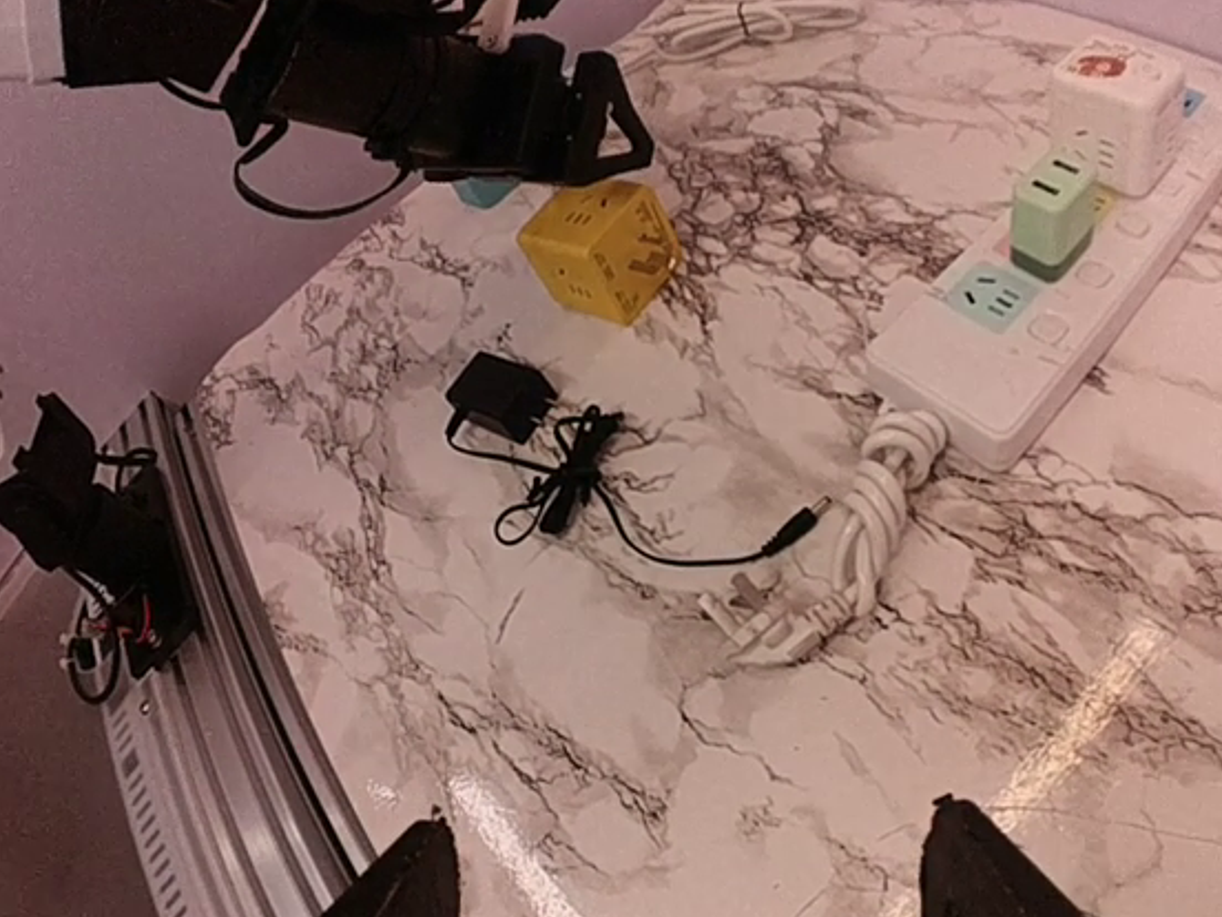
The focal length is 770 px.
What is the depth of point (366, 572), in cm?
39.2
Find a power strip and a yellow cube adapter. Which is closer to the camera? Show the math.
Power strip: at (988, 355), depth: about 30.0 cm
Yellow cube adapter: at (605, 246), depth: about 38.3 cm
Comparison: 30.0 < 38.3
Closer: power strip
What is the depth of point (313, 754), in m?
0.341
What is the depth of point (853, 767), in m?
0.263
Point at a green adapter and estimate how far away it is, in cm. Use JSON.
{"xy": [1052, 211], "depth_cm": 27.4}
